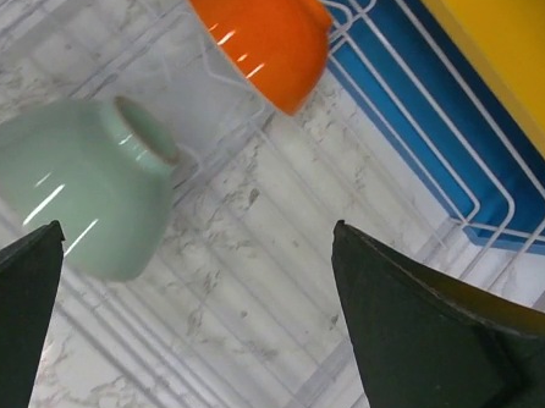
Query: How far apart are the fingertips and the dish rack at x=55, y=1?
Result: 27.8 cm away.
Query: How far apart are the fingertips and the orange bowl at x=262, y=14?
Result: 16.7 cm away.
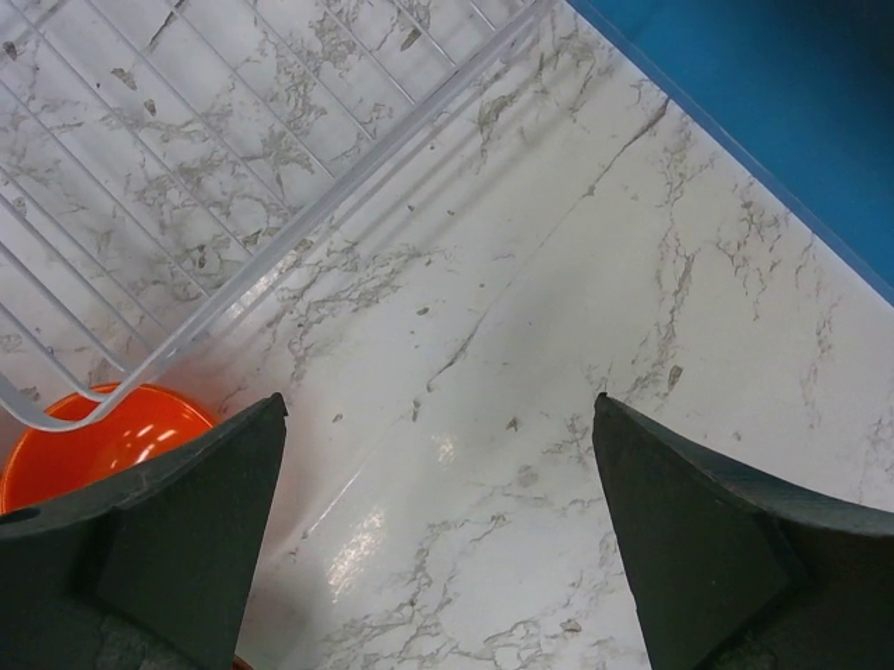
Query: How far apart are the fingertips and the orange bowl at x=50, y=464?
Result: 22.2 cm away.
Query: How far apart are the fingertips and the white dish rack at x=182, y=136?
Result: 25.1 cm away.
